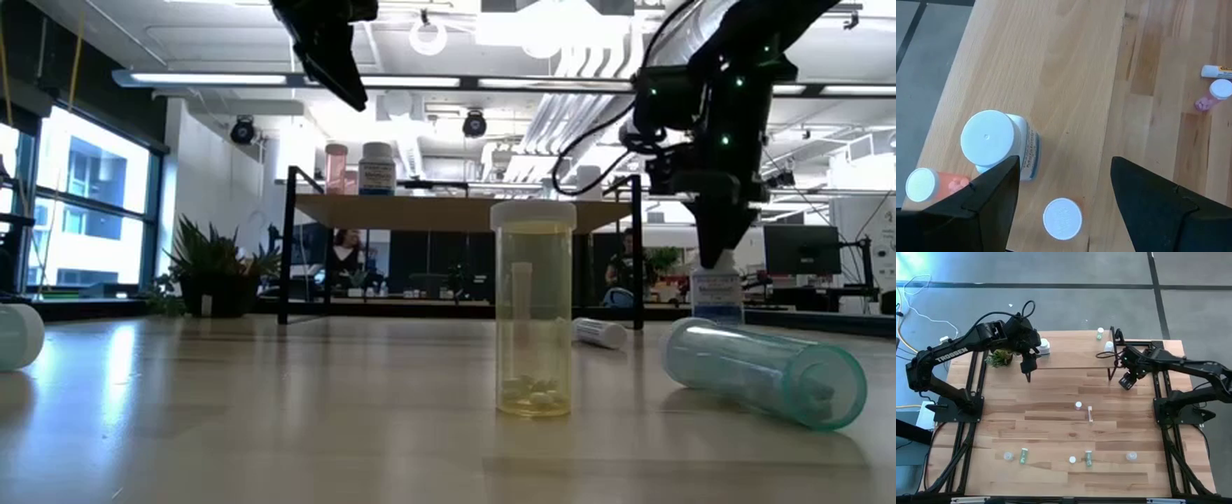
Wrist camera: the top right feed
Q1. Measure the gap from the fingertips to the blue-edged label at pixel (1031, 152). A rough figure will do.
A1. approx 9 centimeters

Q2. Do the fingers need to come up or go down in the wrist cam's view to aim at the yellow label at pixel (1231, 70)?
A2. Shift up.

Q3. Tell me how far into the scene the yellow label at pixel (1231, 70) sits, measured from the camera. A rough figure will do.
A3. 35 centimeters from the camera.

